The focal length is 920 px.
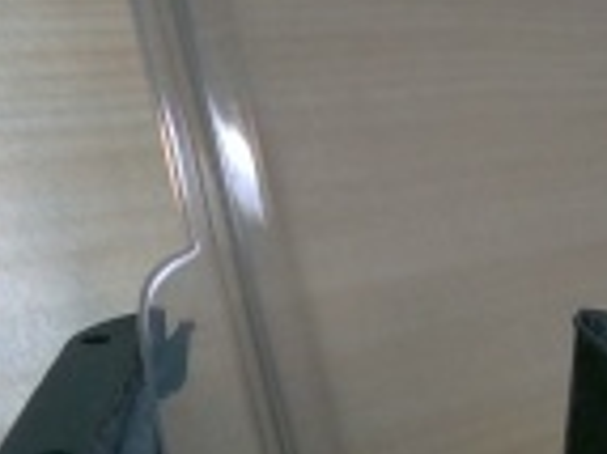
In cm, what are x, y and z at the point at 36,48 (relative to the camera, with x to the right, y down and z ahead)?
(-3.6, -2.4, 12.7)

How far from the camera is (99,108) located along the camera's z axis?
12.7 cm

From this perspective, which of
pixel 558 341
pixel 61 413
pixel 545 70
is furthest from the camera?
pixel 545 70

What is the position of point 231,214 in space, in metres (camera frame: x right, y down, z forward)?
(-0.009, -0.001, 0.113)

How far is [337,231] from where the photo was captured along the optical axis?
0.121 m

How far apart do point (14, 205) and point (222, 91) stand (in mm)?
31

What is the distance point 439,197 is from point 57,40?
0.191 feet

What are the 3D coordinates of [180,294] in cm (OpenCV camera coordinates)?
(-1.4, 0.8, 10.1)

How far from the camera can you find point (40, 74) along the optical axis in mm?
126

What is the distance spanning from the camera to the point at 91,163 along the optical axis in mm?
122

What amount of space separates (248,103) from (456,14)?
57mm

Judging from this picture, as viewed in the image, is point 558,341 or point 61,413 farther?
point 558,341

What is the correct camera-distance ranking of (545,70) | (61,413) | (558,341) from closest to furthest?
(61,413) → (558,341) → (545,70)

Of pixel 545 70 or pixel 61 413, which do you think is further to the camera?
pixel 545 70

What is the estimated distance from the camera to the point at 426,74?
5.98 inches

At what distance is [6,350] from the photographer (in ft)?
0.350

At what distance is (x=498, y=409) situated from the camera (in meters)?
0.121

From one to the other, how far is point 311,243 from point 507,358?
0.033 m

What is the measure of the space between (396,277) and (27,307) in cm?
4.7

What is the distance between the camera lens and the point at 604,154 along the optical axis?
6.54 inches

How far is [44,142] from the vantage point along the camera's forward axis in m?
0.121

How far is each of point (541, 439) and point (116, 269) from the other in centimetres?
6.0
